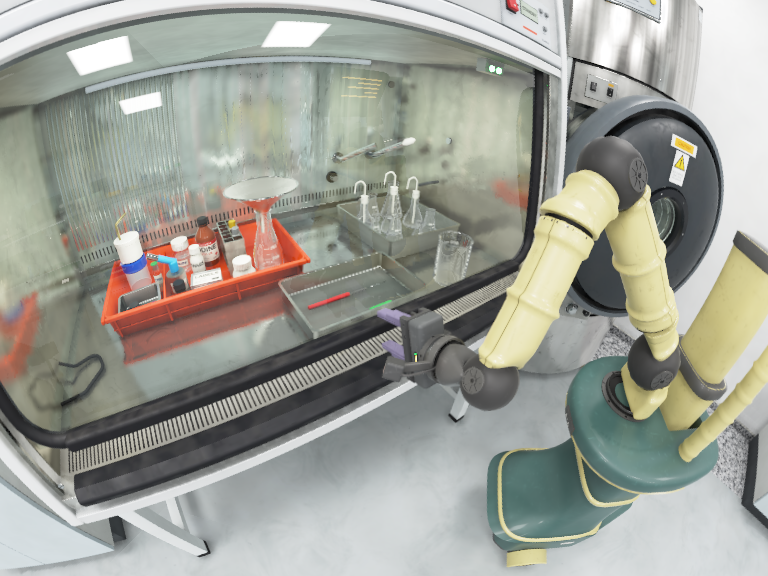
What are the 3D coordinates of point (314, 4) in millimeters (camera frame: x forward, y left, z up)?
(284, 86, 349)

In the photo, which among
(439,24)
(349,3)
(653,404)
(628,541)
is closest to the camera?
(349,3)

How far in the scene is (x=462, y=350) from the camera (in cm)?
41.8

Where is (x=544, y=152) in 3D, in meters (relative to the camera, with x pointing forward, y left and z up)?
(0.756, -0.438, 0.370)

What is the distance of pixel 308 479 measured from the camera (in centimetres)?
108.0

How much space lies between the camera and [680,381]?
1.484 ft

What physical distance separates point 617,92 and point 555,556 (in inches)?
68.02

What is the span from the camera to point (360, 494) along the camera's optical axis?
1.05 metres

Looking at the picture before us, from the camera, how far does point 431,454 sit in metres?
1.21

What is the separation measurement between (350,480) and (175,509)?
0.67 m

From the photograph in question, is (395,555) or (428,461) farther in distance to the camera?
(428,461)

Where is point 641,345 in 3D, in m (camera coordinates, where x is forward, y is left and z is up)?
(0.459, -0.476, -0.106)

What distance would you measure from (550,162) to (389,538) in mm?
1297

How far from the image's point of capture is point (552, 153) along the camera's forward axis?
0.72m

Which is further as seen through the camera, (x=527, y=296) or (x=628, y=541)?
(x=628, y=541)

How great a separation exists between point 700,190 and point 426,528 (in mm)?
1575

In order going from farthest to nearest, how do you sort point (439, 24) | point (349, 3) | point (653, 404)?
point (653, 404)
point (439, 24)
point (349, 3)

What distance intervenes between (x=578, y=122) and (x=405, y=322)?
3.305 feet

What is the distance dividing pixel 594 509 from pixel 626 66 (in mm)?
1415

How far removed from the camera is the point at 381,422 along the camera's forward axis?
1.33 m

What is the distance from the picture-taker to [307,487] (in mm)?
1051

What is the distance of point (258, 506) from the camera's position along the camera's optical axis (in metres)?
0.95

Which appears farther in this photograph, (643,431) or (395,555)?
(395,555)
